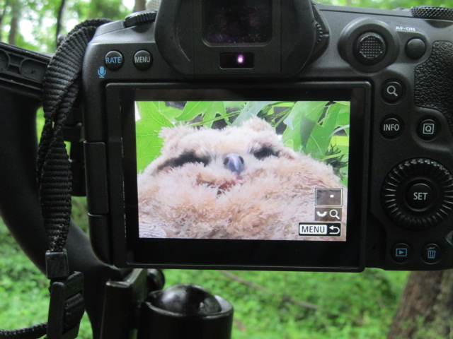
Would the black plastic knob located at (369, 49) go between two walls 0.022m apart? Yes
Actual length of the photo on lcd screen, please. About 0.067m
Report the depth value at the set button located at (420, 196). About 0.231m
From this vantage point, how far off is the black plastic knob located at (369, 49)? About 0.227m
